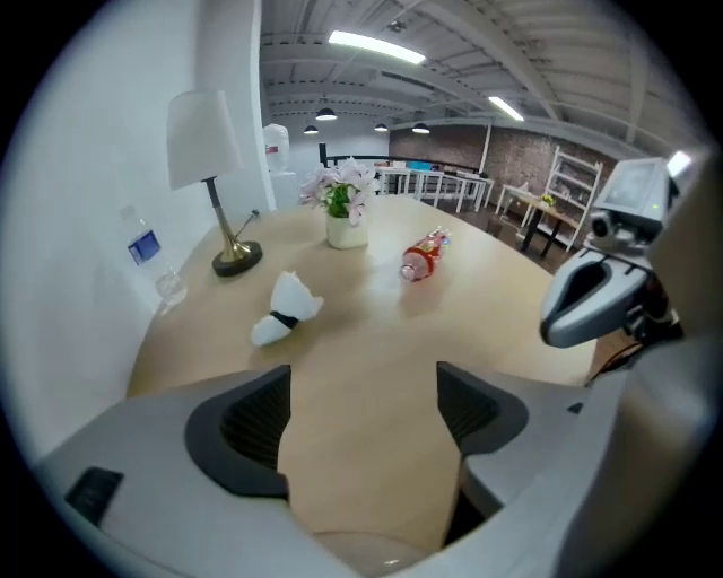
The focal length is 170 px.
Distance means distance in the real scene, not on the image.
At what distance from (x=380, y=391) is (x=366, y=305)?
13.4 cm

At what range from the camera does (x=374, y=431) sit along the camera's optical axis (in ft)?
0.467

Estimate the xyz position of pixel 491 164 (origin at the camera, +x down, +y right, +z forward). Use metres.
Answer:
(-3.392, 3.564, 3.398)

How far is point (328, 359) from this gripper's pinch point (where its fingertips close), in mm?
114

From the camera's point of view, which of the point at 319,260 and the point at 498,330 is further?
the point at 319,260

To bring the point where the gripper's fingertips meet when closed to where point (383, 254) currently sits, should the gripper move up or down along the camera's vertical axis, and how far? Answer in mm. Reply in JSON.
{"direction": "up", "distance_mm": 130}

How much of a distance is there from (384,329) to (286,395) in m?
0.169

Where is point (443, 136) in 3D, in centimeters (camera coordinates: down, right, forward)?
(-469.4, 250.5, 394.2)

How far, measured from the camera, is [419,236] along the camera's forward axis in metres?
0.477

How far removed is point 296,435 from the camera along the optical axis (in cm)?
13.6

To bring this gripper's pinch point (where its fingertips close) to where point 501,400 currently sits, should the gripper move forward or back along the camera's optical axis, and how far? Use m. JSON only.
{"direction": "back", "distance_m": 0.056}

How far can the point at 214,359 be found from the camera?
0.190m

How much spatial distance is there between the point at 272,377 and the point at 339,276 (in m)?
0.261

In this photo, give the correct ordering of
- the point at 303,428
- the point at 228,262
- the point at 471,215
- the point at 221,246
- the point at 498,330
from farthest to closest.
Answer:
the point at 471,215 → the point at 221,246 → the point at 228,262 → the point at 498,330 → the point at 303,428

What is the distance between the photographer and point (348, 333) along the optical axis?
0.771 feet

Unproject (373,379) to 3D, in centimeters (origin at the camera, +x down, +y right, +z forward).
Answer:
(11.0, 1.3, 18.6)

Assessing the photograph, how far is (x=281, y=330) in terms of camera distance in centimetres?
21.1

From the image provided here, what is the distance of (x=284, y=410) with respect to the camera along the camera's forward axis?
0.089m

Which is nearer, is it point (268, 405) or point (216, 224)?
point (268, 405)

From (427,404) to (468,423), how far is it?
0.360 ft

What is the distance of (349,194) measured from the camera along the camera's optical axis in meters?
0.305

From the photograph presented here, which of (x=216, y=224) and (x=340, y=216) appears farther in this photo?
(x=216, y=224)

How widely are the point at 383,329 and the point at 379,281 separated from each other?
0.107 meters

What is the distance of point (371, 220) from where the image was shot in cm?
56.5

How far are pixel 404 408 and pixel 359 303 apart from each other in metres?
0.167

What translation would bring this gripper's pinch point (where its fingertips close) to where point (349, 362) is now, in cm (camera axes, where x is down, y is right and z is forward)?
(4.2, -2.4, 9.2)

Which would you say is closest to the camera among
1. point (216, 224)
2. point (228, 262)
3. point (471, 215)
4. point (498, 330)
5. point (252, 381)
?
point (252, 381)
